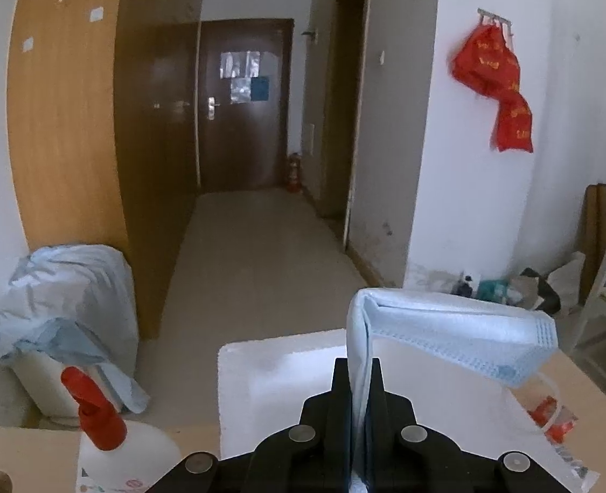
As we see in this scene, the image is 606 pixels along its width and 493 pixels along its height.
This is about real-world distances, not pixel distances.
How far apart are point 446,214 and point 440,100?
0.54 meters

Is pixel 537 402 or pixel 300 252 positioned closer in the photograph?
pixel 537 402

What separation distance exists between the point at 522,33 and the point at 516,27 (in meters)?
0.05

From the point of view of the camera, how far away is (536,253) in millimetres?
1688

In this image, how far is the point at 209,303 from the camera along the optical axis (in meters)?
1.84

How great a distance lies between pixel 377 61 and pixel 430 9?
561mm

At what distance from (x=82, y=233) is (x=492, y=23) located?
203.1 cm

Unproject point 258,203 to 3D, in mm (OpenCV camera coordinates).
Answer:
(-467, -444, 3404)

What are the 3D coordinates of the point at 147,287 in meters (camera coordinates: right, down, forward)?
(-0.796, 0.184, 1.545)

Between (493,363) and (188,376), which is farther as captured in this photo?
(188,376)

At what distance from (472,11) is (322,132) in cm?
183.2

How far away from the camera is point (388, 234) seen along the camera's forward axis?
5.562ft

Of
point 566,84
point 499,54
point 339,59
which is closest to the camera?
point 499,54

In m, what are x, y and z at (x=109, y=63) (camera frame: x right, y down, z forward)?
(-0.792, -0.732, 1.001)

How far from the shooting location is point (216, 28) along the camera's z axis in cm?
298.9

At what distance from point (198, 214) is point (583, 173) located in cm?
320.5

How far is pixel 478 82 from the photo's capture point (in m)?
1.12

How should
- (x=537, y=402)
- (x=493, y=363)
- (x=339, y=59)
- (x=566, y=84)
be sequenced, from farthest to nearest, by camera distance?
1. (x=339, y=59)
2. (x=566, y=84)
3. (x=537, y=402)
4. (x=493, y=363)

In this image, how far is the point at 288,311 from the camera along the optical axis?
177.5cm

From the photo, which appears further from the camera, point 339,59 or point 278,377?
point 339,59

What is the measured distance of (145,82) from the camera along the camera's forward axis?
1.48 m

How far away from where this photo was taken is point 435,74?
45.55 inches

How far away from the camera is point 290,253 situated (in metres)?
2.40
